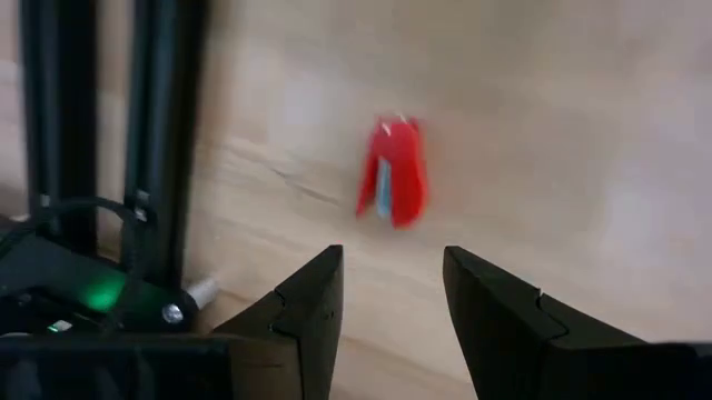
distance camera the spot at [602, 317]
Tell me briefly.
Answer: The camera is 14.0cm from the spot at [602, 317].
How far away does the spot at [353, 21] sit from the point where this was shot? Tell me briefly.
Answer: It's about 13.2cm away.
The spot at [159, 231] is how far from the camera? Tell me briefly.
Answer: 16.6cm from the camera.
how far between the spot at [471, 218] and the spot at [159, 231]
Tell me briefly.
Answer: They're about 13.9cm apart.
